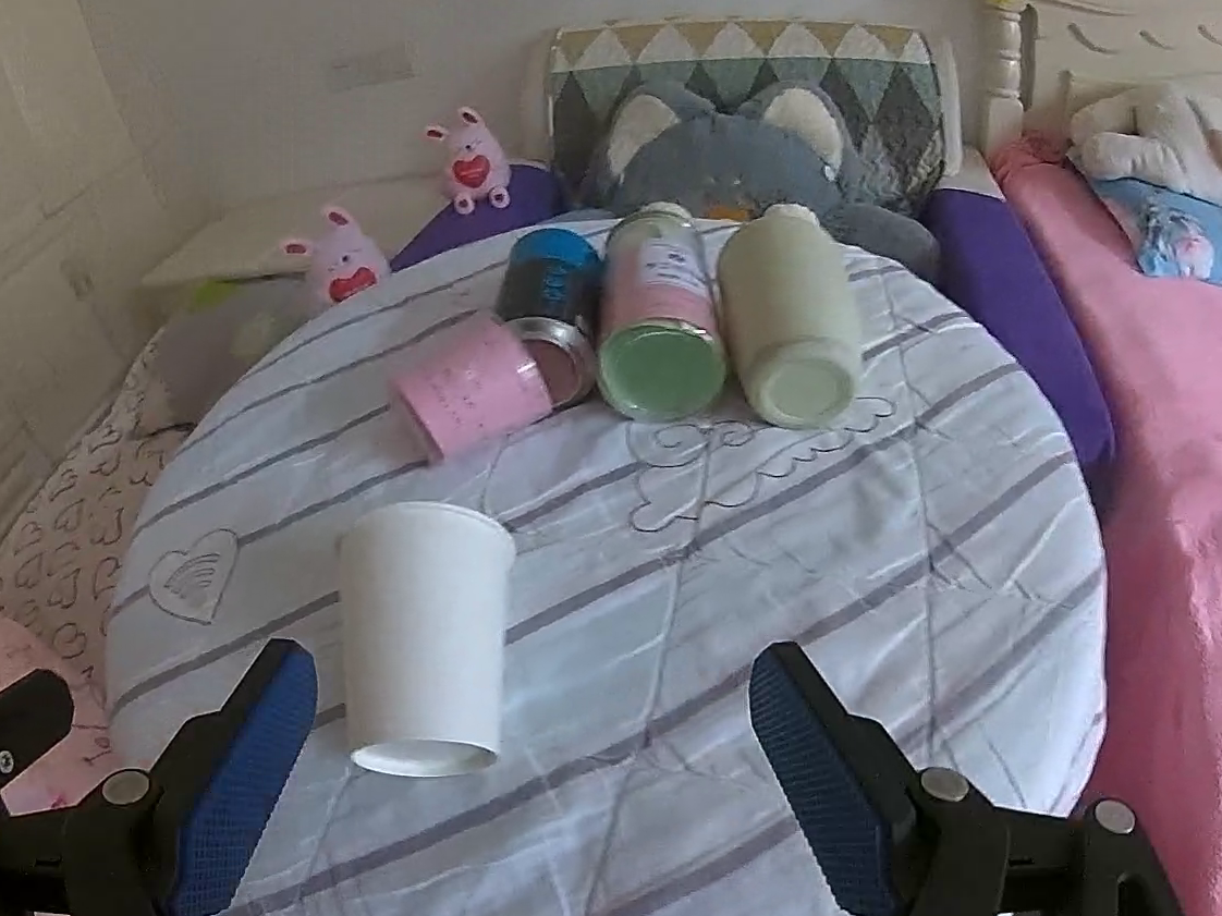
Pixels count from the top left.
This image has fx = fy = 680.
- the pink cup at pixel (478, 386) vs the white paper cup at pixel (424, 568) closest: The white paper cup
- width of the white paper cup at pixel (424, 568) in scene: 58 millimetres
- the pink cup at pixel (478, 386) grasp width: 69 millimetres
